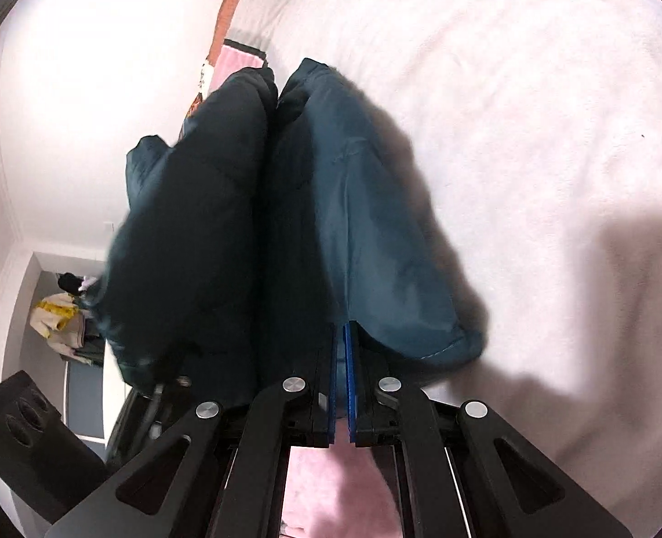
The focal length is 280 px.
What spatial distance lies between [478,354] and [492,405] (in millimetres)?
24

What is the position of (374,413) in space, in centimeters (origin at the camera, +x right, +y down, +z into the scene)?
(1.2, 4.1, 7.0)

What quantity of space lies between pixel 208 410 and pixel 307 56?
40.5 centimetres

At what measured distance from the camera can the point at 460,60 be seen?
10.5 cm

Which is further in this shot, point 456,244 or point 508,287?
point 456,244

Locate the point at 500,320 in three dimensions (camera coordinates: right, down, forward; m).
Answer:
(0.068, 0.021, 0.096)

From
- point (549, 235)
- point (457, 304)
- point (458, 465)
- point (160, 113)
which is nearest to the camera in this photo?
point (458, 465)

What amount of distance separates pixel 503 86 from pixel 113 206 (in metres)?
2.166

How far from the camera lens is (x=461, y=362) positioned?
0.329 ft

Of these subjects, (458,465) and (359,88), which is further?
(359,88)

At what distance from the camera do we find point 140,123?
1.135 metres

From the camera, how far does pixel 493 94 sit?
9.3cm

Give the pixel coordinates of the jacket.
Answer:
[379,246]

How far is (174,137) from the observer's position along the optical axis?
1280 mm

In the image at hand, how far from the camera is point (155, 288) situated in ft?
0.371

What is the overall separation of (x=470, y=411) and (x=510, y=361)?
4.3cm

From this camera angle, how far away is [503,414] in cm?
8.8

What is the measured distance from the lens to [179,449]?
5.2 cm
